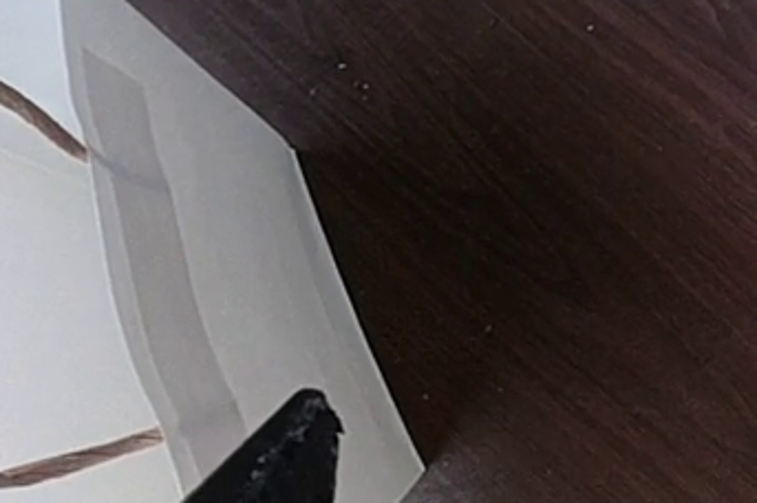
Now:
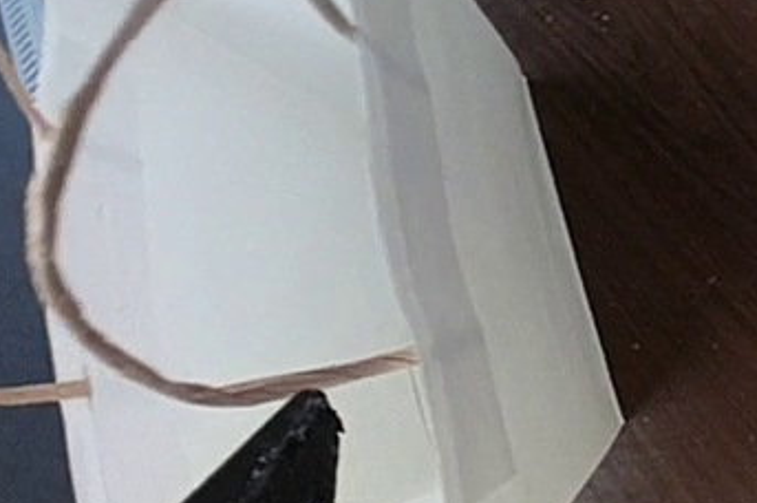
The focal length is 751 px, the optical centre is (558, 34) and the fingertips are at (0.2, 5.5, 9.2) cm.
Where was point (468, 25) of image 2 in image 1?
[221, 116]
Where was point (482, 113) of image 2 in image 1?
[238, 198]
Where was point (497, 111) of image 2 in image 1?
[257, 192]
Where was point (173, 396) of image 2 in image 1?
out of view
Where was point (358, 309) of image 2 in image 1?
[112, 397]
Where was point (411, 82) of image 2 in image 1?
[152, 186]
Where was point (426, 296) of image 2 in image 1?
[172, 380]
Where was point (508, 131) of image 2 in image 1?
[272, 208]
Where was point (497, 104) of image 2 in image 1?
[257, 185]
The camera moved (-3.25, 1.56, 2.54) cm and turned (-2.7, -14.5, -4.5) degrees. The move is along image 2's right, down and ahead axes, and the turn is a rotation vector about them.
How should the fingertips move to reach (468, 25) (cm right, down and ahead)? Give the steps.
In image 1: (221, 116)
Lens distortion: too large to triangulate
Depth ≈ 31.6 cm
Right of the camera = (x - centre x) * depth / focal length = (468 - 558) * 31.6 / 751 = -3.8 cm
Down from the camera = (y - centre y) * depth / focal length = (25 - 34) * 31.6 / 751 = -0.4 cm
Offset = (right, down, depth) - fingertips = (-3.8, -0.4, 31.6) - (0.2, 5.5, 9.2) = (-4.0, -5.9, 22.4) cm
Between the fingers? no
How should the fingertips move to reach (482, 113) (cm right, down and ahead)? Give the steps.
In image 1: (238, 198)
Lens distortion: too large to triangulate
Depth ≈ 29.1 cm
Right of the camera = (x - centre x) * depth / focal length = (482 - 558) * 29.1 / 751 = -2.9 cm
Down from the camera = (y - centre y) * depth / focal length = (113 - 34) * 29.1 / 751 = 3.1 cm
Offset = (right, down, depth) - fingertips = (-2.9, 3.1, 29.1) - (0.2, 5.5, 9.2) = (-3.1, -2.4, 19.9) cm
Between the fingers? no
